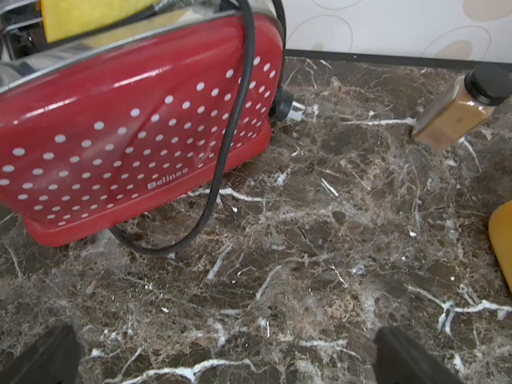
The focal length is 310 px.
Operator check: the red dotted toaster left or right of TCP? left
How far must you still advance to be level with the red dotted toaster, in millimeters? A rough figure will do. 118 mm
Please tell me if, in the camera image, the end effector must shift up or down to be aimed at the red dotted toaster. up
